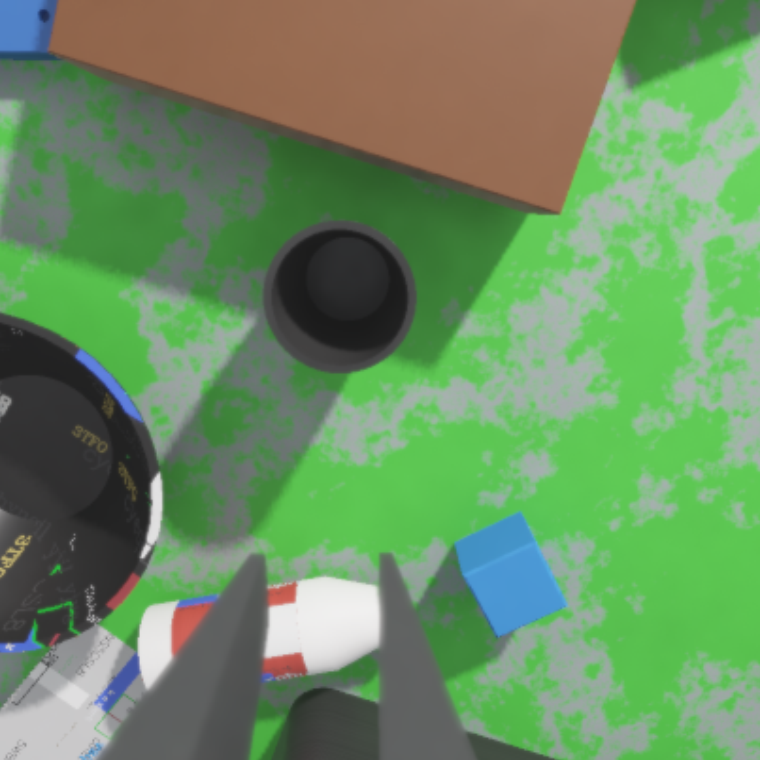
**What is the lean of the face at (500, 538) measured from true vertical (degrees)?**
0

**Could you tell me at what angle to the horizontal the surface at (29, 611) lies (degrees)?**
61

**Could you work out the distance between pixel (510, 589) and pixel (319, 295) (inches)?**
6.2

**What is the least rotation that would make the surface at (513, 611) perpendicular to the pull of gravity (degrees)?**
0

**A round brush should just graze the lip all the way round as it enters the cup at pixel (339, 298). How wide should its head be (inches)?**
1.9

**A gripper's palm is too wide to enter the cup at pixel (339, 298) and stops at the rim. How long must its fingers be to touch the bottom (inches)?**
2.9

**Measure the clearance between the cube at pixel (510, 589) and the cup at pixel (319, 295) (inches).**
4.5

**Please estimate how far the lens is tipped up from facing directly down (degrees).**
13

